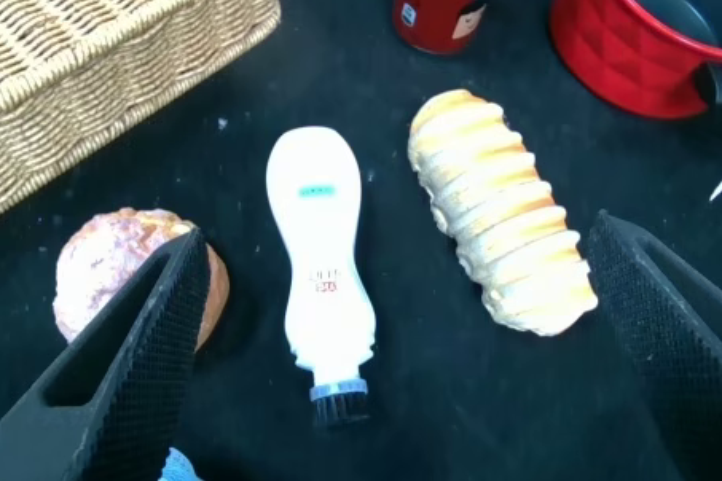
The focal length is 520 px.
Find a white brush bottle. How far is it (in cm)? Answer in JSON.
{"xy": [314, 193], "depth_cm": 25.5}
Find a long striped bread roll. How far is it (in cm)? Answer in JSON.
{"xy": [496, 211], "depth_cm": 26.5}
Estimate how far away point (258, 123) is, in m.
0.303
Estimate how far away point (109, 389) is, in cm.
7.6
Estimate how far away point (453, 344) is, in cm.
27.1
